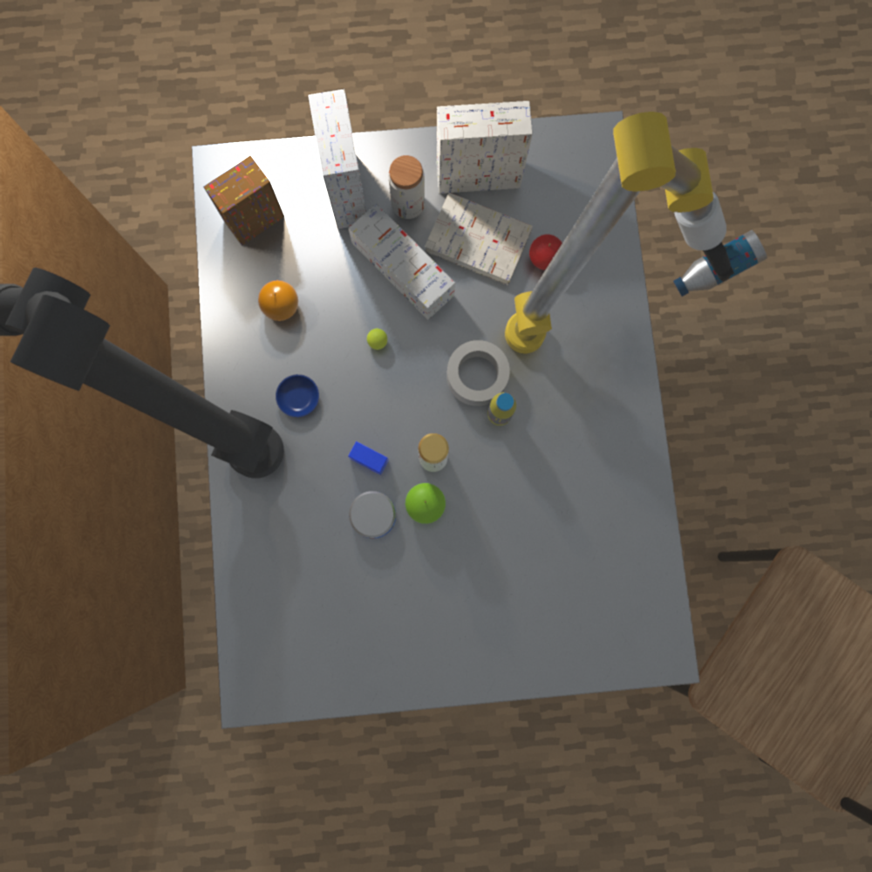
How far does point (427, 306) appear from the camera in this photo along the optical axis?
155.6cm

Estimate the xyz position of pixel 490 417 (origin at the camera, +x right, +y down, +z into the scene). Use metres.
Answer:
(0.101, -0.035, 1.572)

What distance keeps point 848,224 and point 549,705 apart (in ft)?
5.419

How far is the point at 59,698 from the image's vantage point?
5.015ft

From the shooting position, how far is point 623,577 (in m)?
1.556

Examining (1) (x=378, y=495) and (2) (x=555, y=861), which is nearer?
(1) (x=378, y=495)

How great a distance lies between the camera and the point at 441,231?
5.347ft

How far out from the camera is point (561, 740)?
89.56 inches

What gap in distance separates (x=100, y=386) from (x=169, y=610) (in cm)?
130.2

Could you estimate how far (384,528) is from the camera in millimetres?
1532

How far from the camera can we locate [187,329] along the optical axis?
2445mm

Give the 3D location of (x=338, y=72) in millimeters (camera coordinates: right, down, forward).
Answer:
(-296, -1104, 2571)

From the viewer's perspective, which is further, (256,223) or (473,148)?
(256,223)

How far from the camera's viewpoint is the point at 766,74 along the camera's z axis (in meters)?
2.579

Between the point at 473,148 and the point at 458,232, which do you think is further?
the point at 458,232

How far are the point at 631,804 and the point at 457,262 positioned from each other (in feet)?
5.013

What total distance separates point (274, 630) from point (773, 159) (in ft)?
6.648
